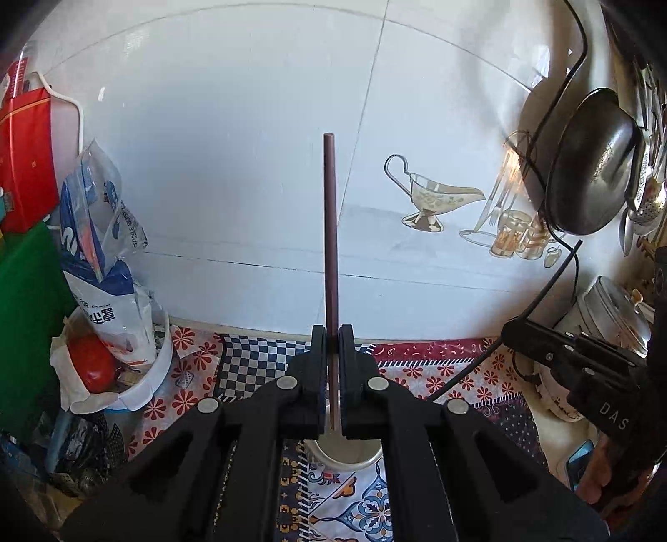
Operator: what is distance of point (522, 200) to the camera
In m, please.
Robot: 0.262 m
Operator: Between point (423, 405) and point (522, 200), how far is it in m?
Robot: 0.322 m
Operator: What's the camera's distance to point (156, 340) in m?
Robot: 0.264 m
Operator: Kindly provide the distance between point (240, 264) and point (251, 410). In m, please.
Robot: 0.259 m
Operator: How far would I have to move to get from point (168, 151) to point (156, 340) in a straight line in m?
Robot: 0.229 m
